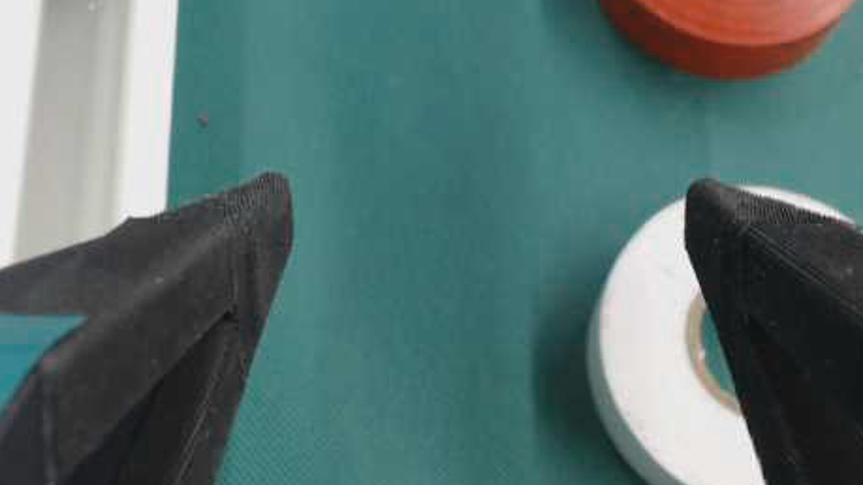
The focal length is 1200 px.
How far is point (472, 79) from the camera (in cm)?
31.5
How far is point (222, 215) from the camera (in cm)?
14.2
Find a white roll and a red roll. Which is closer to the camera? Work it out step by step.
White roll: at (674, 425), depth ≈ 26.0 cm
Red roll: at (719, 23), depth ≈ 30.4 cm
Depths: 26.0 < 30.4
Answer: white roll
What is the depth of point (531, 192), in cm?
30.3
